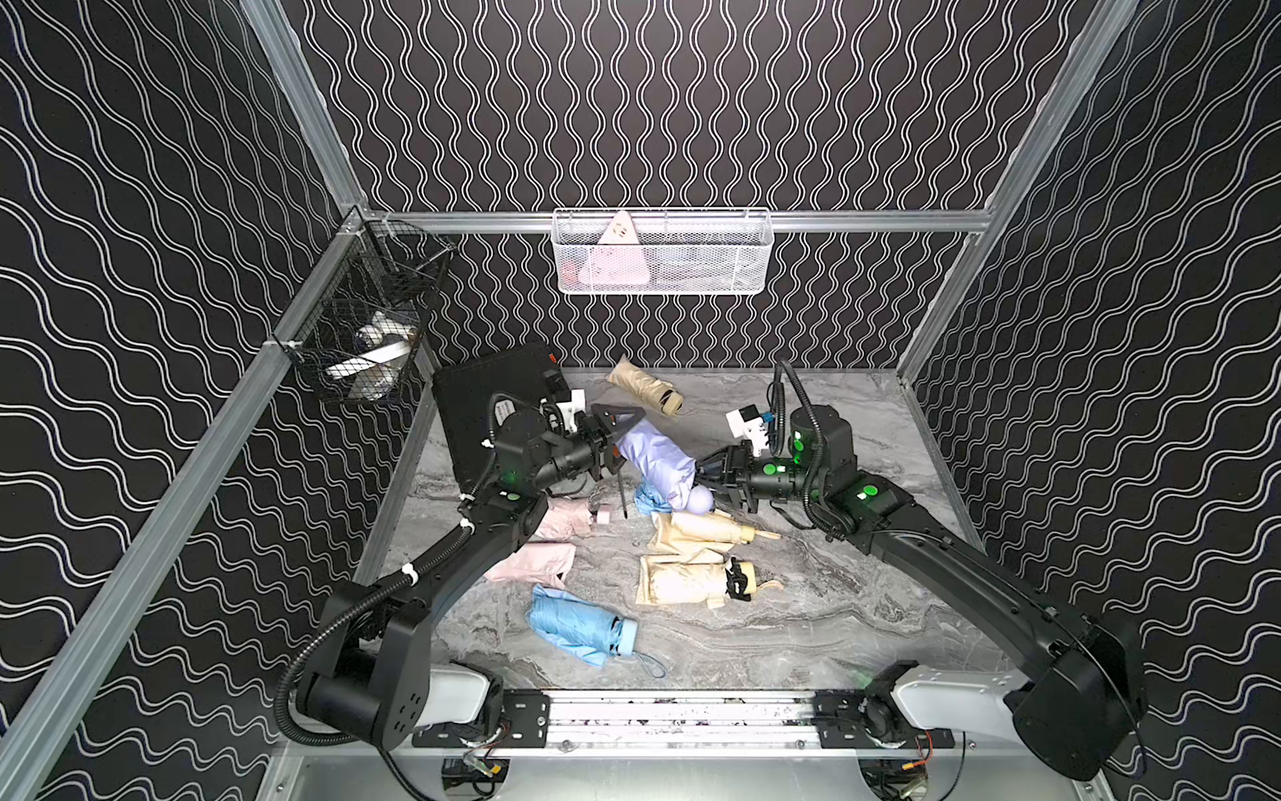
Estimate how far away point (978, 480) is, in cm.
99.8
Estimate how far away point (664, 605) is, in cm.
86.9
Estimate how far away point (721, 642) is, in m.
0.835
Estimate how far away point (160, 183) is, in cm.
55.7
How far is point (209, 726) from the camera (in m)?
0.618
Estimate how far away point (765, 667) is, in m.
0.814
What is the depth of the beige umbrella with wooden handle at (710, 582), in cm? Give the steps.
True size ~ 9.3 cm
Opposite edges: (710, 554), (710, 609)
Size in pixels = 609 - 554 = 55 px
Focal length ~ 500 px
Depth = focal length * true size / size in pixels = 500 * 9.3 / 55 = 84.5 cm
